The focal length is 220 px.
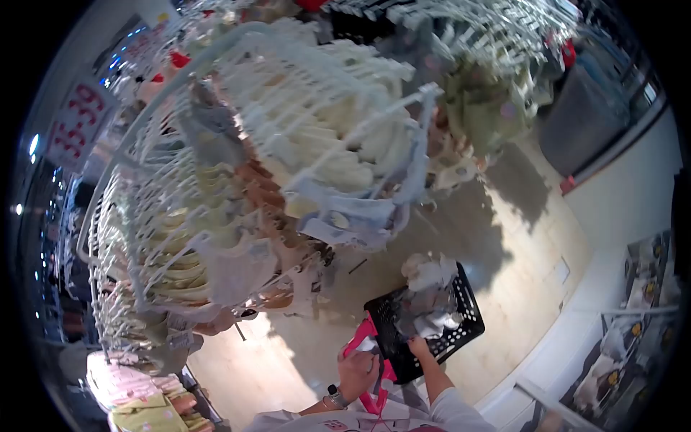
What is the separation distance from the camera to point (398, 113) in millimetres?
333

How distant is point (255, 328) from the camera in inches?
54.28

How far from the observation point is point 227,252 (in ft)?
1.082

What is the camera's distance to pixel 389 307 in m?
1.149

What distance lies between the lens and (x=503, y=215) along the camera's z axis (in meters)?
1.255

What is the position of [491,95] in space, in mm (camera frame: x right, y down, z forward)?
(280, -254, 316)

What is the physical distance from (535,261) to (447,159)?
1.153 m

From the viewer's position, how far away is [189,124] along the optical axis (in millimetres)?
425

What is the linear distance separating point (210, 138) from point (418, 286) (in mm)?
869

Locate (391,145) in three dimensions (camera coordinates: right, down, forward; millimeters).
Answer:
(73, -140, 373)

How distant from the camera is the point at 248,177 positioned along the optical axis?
0.790 metres

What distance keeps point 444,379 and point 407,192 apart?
1.644ft

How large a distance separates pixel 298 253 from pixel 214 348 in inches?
54.63

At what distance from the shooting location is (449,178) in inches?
28.43

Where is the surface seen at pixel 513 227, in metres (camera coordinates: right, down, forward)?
(1.124, 0.028, 1.218)

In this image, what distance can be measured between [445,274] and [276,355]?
4.089 ft

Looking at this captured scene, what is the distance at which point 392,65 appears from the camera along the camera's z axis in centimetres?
28.2

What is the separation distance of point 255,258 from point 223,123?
1.362 ft
